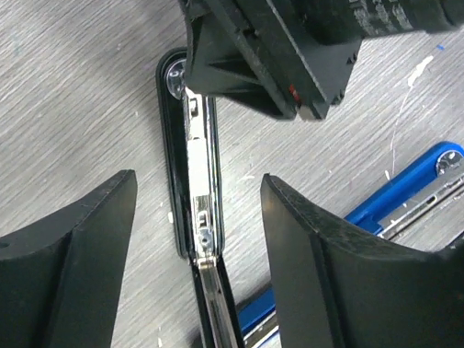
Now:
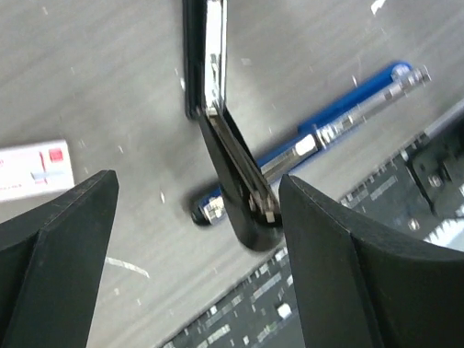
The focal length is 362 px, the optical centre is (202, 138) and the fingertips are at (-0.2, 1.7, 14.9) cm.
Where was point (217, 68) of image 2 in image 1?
[207, 213]
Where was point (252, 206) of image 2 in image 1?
out of view
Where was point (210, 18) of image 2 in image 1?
[192, 158]
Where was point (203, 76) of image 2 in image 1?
[190, 222]
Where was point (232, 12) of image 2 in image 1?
[226, 120]
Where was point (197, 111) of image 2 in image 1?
[187, 258]
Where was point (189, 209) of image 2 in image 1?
out of view
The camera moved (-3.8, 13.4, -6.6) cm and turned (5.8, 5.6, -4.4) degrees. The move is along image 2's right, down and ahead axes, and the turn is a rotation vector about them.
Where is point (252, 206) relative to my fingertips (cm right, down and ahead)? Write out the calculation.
Same point in image 1: out of view, so can't triangulate
Depth by eye ≈ 21.5 cm
Right of the camera = (x − centre x) × depth ÷ focal length = (252 − 202) × 21.5 ÷ 362 = 3.0 cm
Down from the camera = (y − centre y) × depth ÷ focal length = (206 − 138) × 21.5 ÷ 362 = 4.0 cm
Offset = (right, down, depth) − fingertips = (3.0, 4.0, 21.5) − (-0.2, 1.7, 14.9) = (3.2, 2.3, 6.6) cm
Between the fingers? no
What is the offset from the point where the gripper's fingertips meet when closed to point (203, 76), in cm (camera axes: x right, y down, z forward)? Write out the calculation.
Same point in image 1: (190, 222)
Lens distortion: small
With the camera's turn undone = (190, 222) rotated by (-5.8, -5.6, 4.4) degrees = (145, 260)
Disparity in y = 260 − 76 = 184 px
Pixels from centre = 260 − 138 = 122 px
Depth = (focal length × move down − pixels from centre × move ahead) ÷ disparity = (362 × 13.4 − 122 × (-6.6)) ÷ 184 = (4850.8 − (-805.2)) ÷ 184 = 5656 ÷ 184 = 30.7 cm
Right of the camera = (x − centre x) × depth ÷ focal length = (203 − 202) × 30.7 ÷ 362 = 0.1 cm
Down from the camera = (y − centre y) × depth ÷ focal length = (76 − 138) × 30.7 ÷ 362 = -5.3 cm
Offset = (right, down, depth) − fingertips = (0.1, -5.3, 30.7) − (-0.2, 1.7, 14.9) = (0.3, -7.0, 15.8) cm
Between the fingers? no
